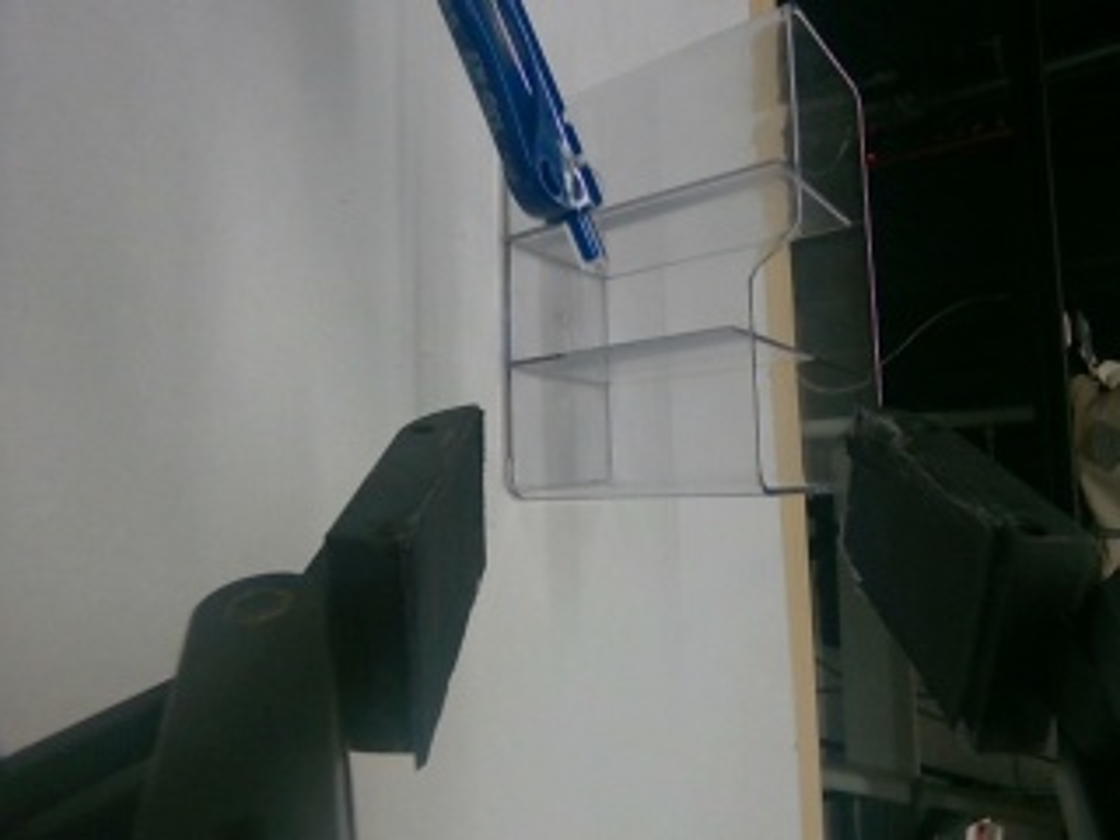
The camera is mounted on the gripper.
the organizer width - 11.3 cm.
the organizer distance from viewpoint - 20.2 cm.
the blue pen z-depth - 13.0 cm.
